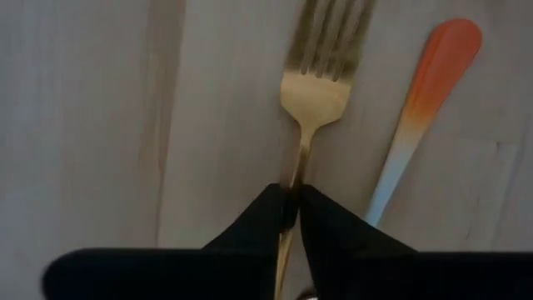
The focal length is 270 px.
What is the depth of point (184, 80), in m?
0.103
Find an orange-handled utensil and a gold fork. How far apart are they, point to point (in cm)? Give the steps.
Orange-handled utensil: pixel (420, 100), depth: about 10.3 cm
Gold fork: pixel (312, 83), depth: about 10.1 cm
Offset in the image plane: about 4.3 cm
Depth offset = 10.3 - 10.1 = 0.2 cm
Total distance = sqrt(offset in the image plane^2 + depth offset^2) = sqrt(4.3^2 + 0.2^2) = 4.3 cm
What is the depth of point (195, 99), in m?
0.104
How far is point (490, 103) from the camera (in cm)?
10.4
